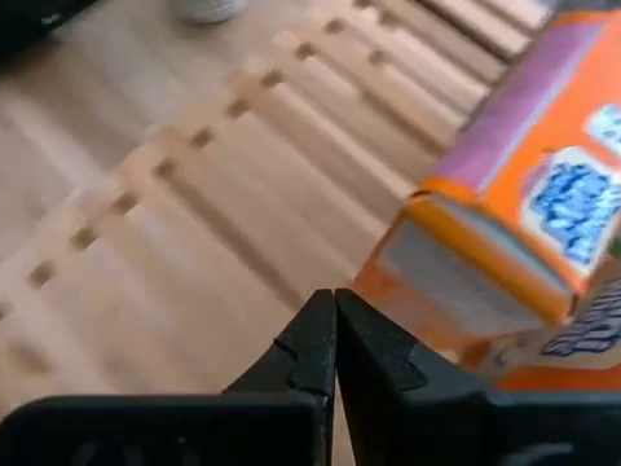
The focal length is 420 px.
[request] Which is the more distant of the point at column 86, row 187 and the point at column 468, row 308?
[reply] The point at column 86, row 187, I'd say.
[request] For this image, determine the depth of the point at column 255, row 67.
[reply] I'd estimate 24.6 cm.
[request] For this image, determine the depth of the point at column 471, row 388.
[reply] About 6.0 cm from the camera.
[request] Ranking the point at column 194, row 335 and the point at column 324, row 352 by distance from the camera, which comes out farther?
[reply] Looks like the point at column 194, row 335.
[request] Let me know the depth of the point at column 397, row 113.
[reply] Approximately 23.8 cm.
